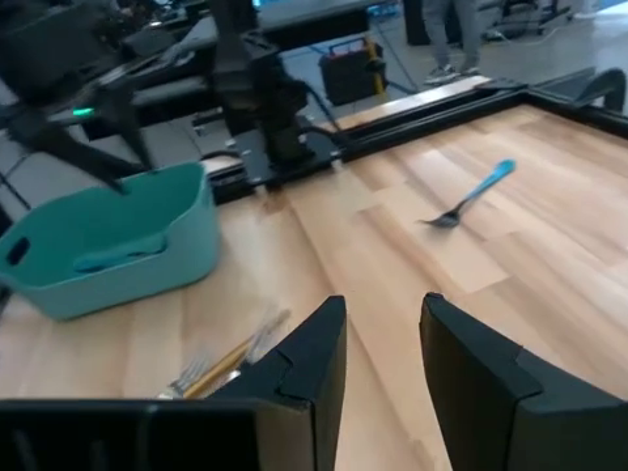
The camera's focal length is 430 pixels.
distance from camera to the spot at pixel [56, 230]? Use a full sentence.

Looking through the camera, the spot at pixel [56, 230] is about 50.0 cm away.

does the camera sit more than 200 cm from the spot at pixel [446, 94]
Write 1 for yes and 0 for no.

0

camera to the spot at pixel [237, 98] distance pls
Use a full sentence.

The spot at pixel [237, 98] appears at a camera distance of 51.5 cm.

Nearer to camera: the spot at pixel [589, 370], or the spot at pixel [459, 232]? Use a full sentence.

Comparing the spot at pixel [589, 370] with the spot at pixel [459, 232], the nearer to the camera is the spot at pixel [589, 370].

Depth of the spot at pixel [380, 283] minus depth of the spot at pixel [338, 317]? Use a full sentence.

Behind the spot at pixel [338, 317], at a greater camera distance, sits the spot at pixel [380, 283], by 28.1 cm.

